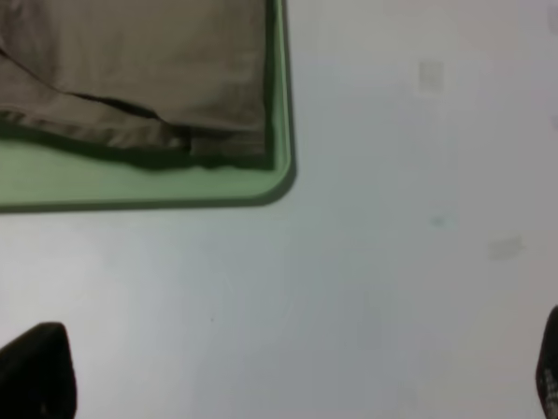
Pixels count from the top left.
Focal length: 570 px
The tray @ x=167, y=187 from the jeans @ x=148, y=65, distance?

Straight line: 0.091m.

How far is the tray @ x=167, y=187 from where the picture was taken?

0.433m.

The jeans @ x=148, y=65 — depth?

It's about 0.418m away.

